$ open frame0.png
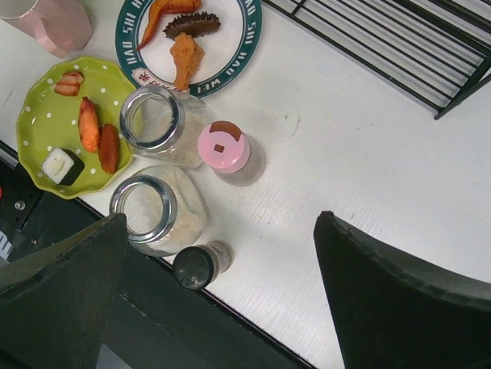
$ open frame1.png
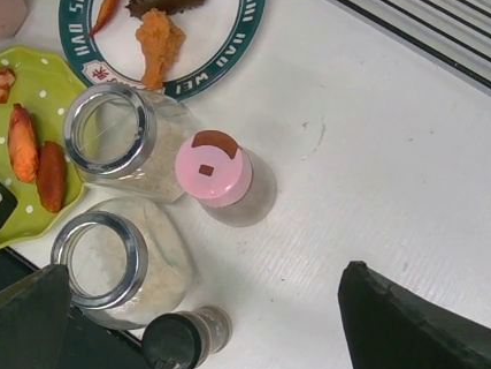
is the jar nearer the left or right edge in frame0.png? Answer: Left.
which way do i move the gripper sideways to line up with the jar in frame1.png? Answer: Left.
